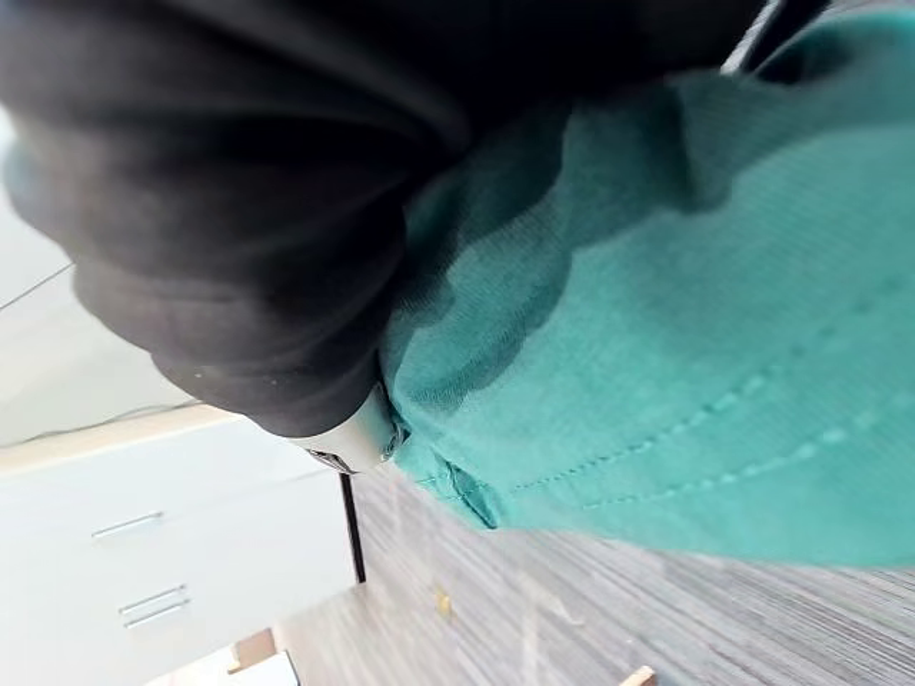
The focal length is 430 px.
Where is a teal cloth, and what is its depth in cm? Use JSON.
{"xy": [649, 346], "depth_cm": 6.8}
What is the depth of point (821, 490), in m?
0.063
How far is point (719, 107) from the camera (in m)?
0.060
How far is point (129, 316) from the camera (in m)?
0.063
